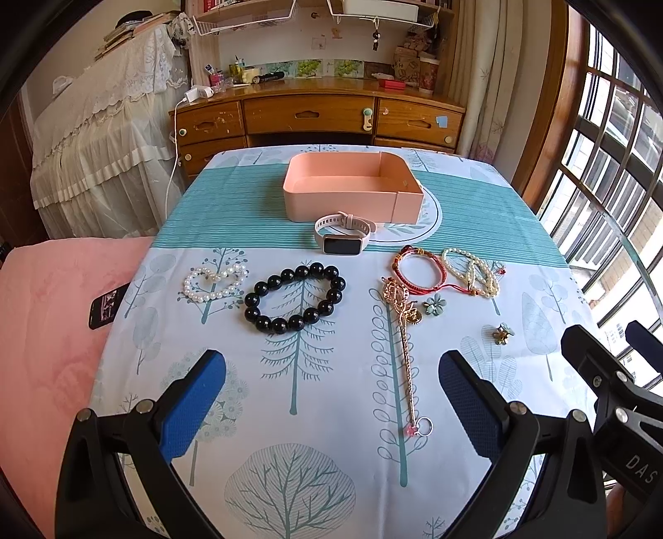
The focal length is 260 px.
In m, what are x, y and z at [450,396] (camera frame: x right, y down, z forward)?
(0.053, 0.051, 0.096)

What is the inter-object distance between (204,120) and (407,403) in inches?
43.63

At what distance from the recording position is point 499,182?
44.1 cm

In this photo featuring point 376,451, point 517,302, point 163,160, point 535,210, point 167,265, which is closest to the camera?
point 376,451

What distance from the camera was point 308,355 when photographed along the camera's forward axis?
0.709 feet

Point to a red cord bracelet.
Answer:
(417, 268)

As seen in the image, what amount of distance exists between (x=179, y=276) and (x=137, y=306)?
0.07 metres

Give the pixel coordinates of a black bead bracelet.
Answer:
(295, 297)

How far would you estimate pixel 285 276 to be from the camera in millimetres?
257

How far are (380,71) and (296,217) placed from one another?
49.68 inches

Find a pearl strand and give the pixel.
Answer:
(470,272)

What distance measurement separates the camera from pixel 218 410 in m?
0.18

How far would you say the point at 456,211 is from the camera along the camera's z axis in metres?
0.35

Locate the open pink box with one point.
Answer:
(352, 203)

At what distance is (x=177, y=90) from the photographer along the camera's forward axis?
79.0cm

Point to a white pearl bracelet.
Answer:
(214, 283)

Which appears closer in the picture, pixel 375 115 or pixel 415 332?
pixel 415 332

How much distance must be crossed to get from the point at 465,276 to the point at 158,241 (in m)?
0.42

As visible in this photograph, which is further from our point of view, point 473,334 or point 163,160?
point 163,160

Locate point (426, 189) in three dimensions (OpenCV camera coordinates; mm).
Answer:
(163, -155, 391)

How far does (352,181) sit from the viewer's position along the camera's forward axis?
1.294ft

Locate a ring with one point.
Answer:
[424,426]

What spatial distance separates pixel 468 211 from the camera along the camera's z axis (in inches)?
14.08
